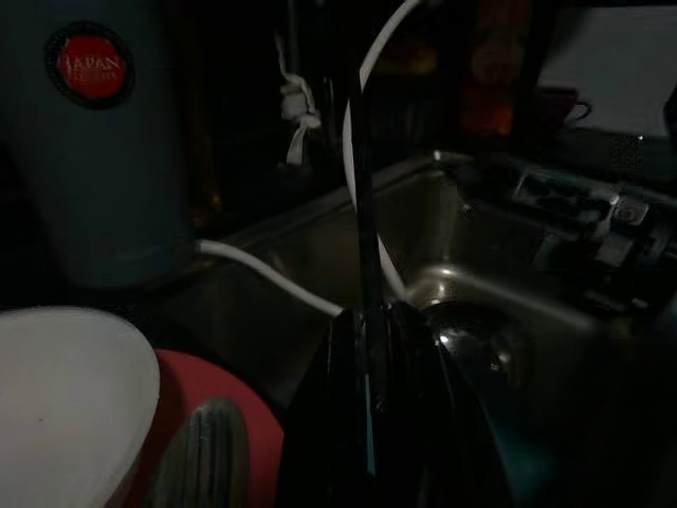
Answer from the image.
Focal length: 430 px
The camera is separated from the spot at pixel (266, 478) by 18.5 cm.
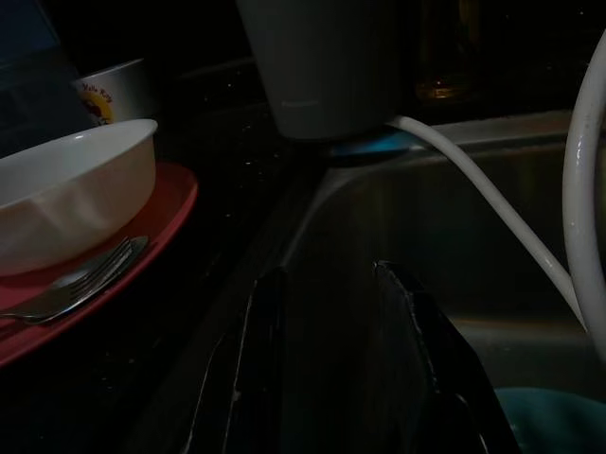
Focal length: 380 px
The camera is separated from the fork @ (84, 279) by 17.6 cm.
